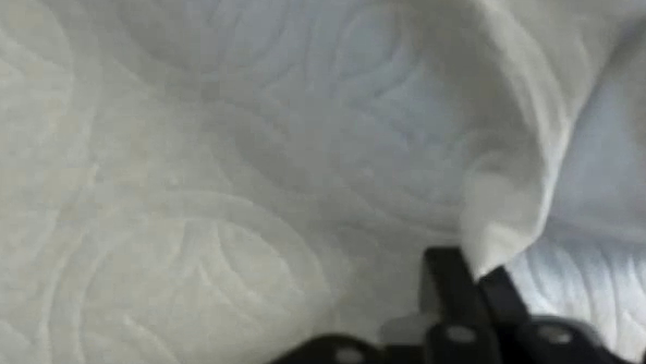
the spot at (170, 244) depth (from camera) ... 16.8 cm
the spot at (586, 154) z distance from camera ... 15.8 cm
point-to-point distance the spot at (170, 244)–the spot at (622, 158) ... 9.3 cm
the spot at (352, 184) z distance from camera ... 16.2 cm
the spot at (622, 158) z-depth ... 15.8 cm
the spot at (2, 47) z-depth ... 16.2 cm
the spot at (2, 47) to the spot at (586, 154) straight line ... 11.8 cm
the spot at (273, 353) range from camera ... 16.9 cm
